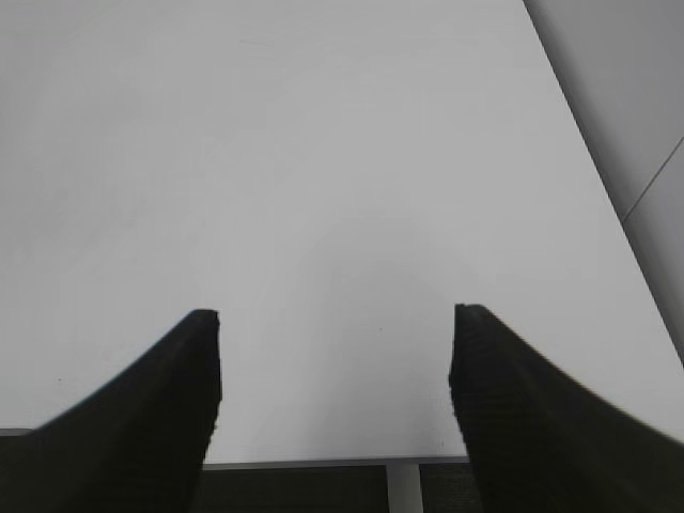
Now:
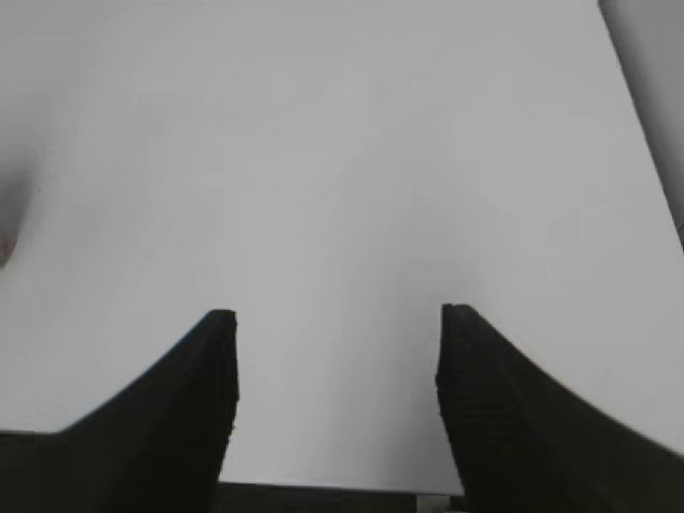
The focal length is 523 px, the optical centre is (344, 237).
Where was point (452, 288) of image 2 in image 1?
[399, 259]
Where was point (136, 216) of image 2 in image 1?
[74, 212]
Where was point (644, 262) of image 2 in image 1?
[580, 225]
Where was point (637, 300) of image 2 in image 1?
[577, 259]
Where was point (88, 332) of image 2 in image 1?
[19, 325]
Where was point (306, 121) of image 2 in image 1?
[248, 121]
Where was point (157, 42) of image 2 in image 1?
[99, 61]
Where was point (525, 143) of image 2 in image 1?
[458, 132]
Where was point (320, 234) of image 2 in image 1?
[265, 219]
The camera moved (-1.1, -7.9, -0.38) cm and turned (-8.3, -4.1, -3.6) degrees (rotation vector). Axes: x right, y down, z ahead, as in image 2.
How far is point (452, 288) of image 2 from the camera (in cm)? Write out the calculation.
In image 1: (399, 259)
Lens distortion: small
With the camera's turn undone = (399, 259) rotated by (8.3, 4.1, 3.6) degrees = (438, 188)
Disparity in y = 188 − 288 = -100 px
Pixels from centre = 188 − 237 = -49 px
Depth = (focal length × move down − pixels from centre × move ahead) / disparity = (523 × (-7.9) − (-49) × (-0.38)) / (-100) = (-4131.7 − 18.62) / (-100) = -4150.32 / (-100) = 41.5 cm
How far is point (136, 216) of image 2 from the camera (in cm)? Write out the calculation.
In image 1: (74, 212)
Lens distortion: small
With the camera's turn undone = (74, 212) rotated by (8.3, 4.1, 3.6) degrees = (119, 121)
Disparity in y = 121 − 216 = -95 px
Pixels from centre = 121 − 237 = -116 px
Depth = (focal length × move down − pixels from centre × move ahead) / disparity = (523 × (-7.9) − (-116) × (-0.38)) / (-95) = (-4131.7 − 44.08) / (-95) = -4175.78 / (-95) = 44.0 cm
